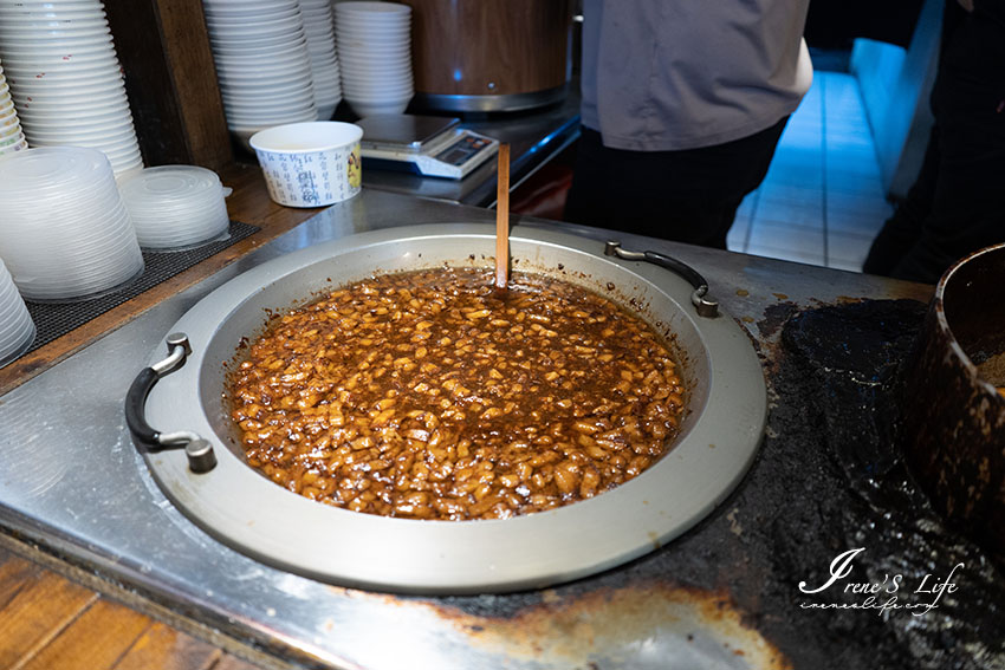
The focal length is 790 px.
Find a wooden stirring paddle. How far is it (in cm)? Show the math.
Location: (503, 218)
Edges: (501, 287), (504, 143)
Size in pixels = √((504 - 501)² + (287 - 143)²) = 144 px
Physical size ≈ 17.6 cm
Distance from the camera = focal length × physical size / size in pixels = 790 × 17.6 / 144 = 96.6 cm
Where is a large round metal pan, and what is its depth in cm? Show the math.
Location: (461, 541)
Edges: (159, 428), (764, 423)
Size in pixels = √((764 - 159)² + (428 - 423)²) = 605 px
Physical size ≈ 49.3 cm
Distance from the camera = focal length × physical size / size in pixels = 790 × 49.3 / 605 = 64.4 cm
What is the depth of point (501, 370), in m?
0.81
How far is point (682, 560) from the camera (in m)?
0.60
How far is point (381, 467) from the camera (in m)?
0.69
